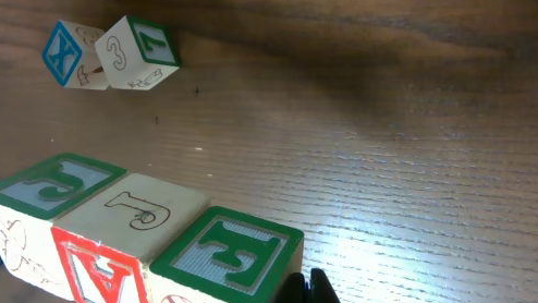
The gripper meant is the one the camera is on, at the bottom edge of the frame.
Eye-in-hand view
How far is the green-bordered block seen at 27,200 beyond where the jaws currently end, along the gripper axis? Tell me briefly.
Looks like 1.2 cm.
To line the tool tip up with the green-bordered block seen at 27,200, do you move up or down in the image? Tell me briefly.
Up, as the camera sees it.
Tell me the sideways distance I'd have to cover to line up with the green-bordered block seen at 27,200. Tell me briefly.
Estimate: 7.4 cm left.
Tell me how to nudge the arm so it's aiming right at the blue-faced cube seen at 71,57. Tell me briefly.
Just 13.7 cm left and 4.6 cm up.
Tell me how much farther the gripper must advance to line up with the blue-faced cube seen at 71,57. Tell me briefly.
About 14.8 cm, forward only.
